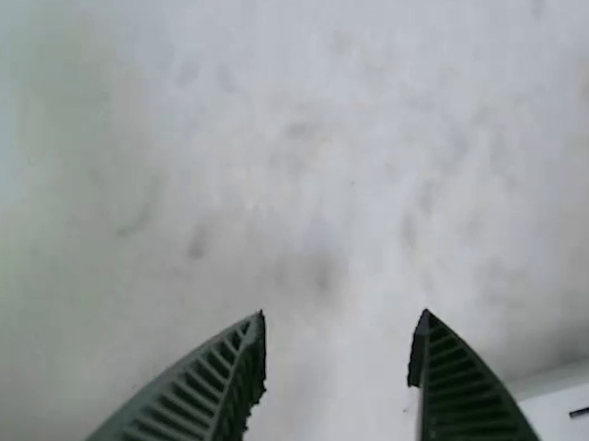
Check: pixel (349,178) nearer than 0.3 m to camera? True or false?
True
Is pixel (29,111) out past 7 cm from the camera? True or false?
True
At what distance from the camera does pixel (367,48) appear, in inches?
Around 5.9 in
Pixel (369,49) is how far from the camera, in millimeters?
Around 151 mm
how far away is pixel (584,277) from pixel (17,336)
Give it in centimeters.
Around 16.8 cm
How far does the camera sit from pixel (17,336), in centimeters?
Around 15.5 cm
